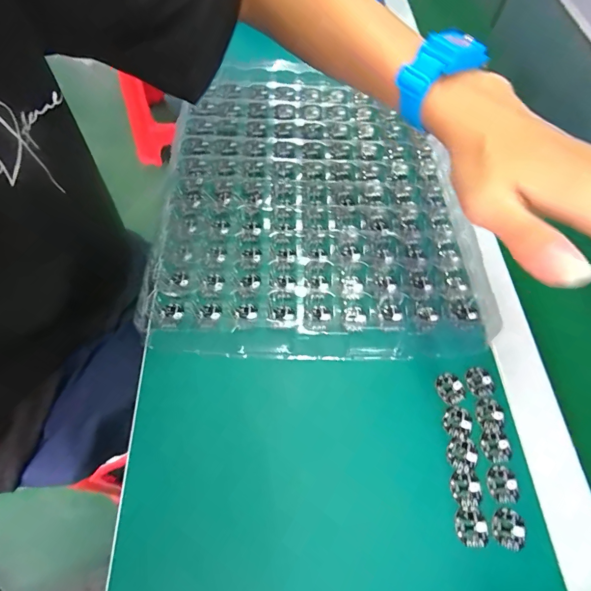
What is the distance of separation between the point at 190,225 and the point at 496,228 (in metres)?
0.27

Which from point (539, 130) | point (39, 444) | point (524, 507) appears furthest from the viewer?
point (39, 444)

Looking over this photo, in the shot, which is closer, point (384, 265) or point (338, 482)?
point (338, 482)

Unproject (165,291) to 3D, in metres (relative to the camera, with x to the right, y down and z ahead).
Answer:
(-0.116, -0.003, 0.322)

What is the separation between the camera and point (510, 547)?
0.25 m

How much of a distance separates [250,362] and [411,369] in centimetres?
13.4

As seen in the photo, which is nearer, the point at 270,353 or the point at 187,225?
the point at 270,353

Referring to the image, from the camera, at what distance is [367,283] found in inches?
13.08

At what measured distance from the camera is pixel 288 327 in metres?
0.31

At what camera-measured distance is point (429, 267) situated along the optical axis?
34.4cm

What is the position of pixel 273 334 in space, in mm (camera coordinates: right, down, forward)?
(-19, 33, 309)

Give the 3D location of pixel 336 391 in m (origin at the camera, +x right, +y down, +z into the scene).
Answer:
(0.034, 0.079, 0.295)

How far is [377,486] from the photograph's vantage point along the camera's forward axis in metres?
0.27

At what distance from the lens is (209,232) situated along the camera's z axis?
0.36 meters

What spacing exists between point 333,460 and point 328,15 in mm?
338

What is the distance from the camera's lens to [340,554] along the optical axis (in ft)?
0.81

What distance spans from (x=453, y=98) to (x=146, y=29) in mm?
224

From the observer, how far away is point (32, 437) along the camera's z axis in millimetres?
327

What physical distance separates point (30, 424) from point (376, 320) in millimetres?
321

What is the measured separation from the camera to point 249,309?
0.32 metres

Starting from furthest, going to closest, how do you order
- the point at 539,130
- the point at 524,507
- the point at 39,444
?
1. the point at 39,444
2. the point at 524,507
3. the point at 539,130

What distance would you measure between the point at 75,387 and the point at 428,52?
1.284 feet

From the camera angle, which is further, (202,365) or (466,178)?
(202,365)
